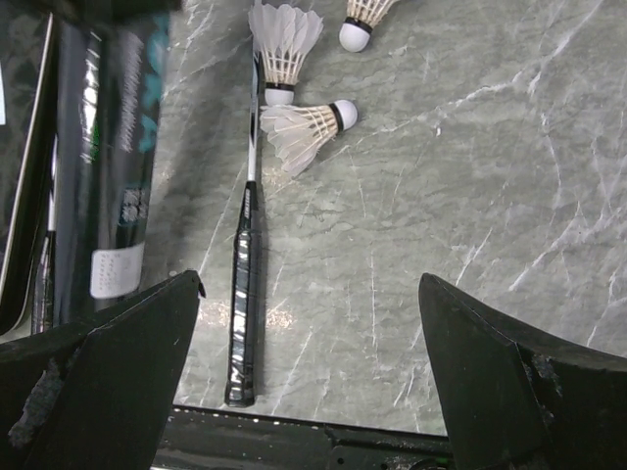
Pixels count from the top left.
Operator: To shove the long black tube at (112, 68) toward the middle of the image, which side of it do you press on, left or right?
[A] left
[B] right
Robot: A
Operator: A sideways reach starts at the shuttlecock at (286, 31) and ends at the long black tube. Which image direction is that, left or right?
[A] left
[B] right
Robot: A
